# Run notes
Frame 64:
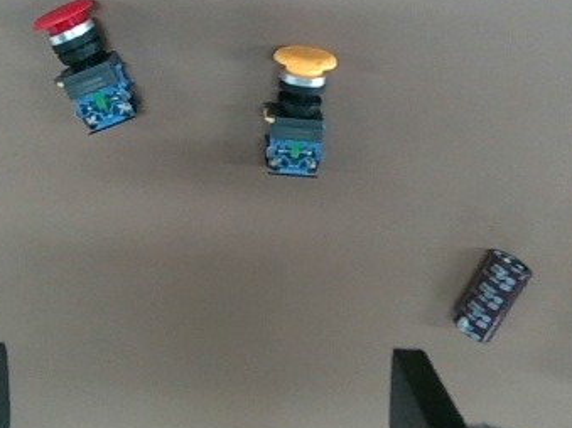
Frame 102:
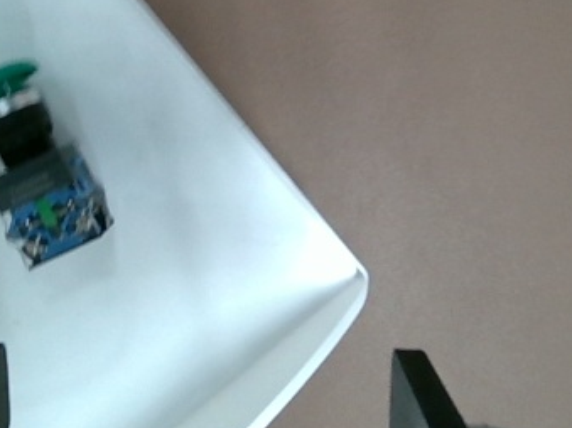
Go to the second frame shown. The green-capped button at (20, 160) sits 13.3 cm from the gripper's fingertips.
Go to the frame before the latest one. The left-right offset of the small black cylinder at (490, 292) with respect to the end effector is 18.3 cm right.
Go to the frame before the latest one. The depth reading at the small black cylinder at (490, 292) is 45.8 cm.
